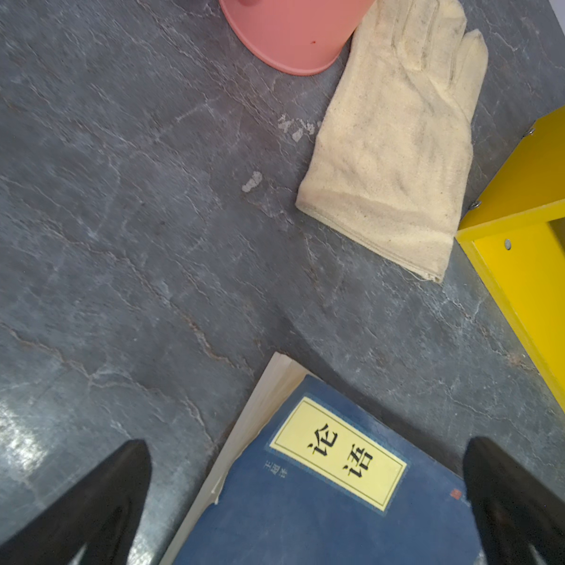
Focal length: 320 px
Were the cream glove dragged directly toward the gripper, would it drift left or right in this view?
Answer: left
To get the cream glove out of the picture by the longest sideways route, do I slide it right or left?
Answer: left
